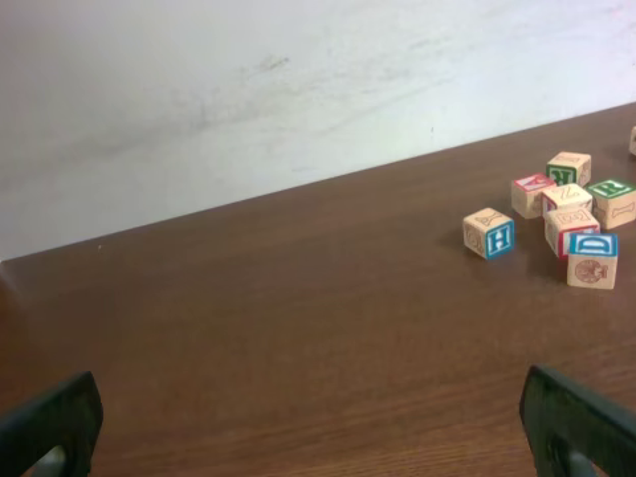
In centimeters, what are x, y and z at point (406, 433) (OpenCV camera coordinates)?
(5.4, 12.0, 26.3)

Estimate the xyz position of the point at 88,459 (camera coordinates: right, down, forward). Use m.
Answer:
(-0.049, 0.047, 0.089)

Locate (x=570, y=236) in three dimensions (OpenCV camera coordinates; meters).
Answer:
(0.194, -0.002, 0.331)

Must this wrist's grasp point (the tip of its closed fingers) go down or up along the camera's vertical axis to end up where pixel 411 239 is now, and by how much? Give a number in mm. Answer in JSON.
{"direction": "up", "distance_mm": 33}

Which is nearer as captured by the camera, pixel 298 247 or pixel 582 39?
pixel 298 247

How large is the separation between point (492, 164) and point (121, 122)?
1.603ft

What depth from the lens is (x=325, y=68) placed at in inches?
21.65

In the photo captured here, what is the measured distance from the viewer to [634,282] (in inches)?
12.53

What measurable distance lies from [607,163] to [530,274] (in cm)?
21.3

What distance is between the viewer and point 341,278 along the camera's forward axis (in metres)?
0.41

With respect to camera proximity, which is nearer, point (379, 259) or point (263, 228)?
point (379, 259)

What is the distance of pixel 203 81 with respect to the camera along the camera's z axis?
0.55 meters

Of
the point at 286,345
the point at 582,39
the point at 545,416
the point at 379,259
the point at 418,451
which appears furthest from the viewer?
the point at 582,39

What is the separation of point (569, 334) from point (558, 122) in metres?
0.40

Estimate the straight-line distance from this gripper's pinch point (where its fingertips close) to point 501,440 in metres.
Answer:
0.20

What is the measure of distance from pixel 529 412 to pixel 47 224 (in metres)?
0.73

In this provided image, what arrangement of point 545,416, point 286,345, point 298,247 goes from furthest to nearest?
point 298,247 → point 286,345 → point 545,416

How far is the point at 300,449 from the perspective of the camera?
0.891 feet

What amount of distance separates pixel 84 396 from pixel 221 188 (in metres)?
0.56

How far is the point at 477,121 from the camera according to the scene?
1.937 ft

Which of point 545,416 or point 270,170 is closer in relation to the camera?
point 545,416

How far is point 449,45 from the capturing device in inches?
21.27

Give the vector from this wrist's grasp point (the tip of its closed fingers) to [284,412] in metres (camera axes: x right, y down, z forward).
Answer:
(-0.022, 0.087, 0.203)

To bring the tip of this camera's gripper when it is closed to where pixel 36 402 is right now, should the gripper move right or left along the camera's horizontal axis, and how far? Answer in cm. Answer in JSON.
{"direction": "left", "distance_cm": 4.8}

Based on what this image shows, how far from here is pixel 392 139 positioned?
60.1 centimetres

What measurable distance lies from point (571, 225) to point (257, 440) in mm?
289

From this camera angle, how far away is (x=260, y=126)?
0.59 meters
